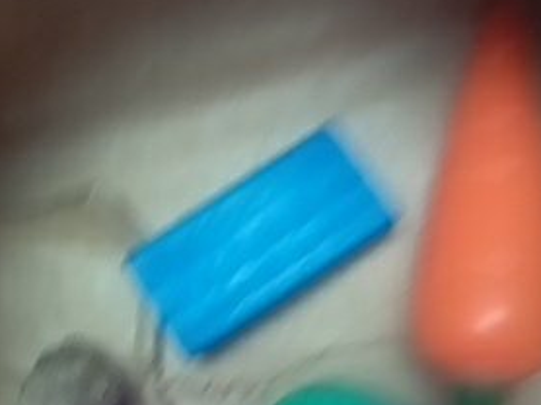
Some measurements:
<question>Guess how far the toy carrot is from the lens. Measure in metres.</question>
<answer>Approx. 0.138 m</answer>
<question>how wide the blue block is, in metres?</question>
<answer>Approx. 0.031 m</answer>
<question>Work out how long the blue block is. Measure in metres.</question>
<answer>Approx. 0.060 m</answer>
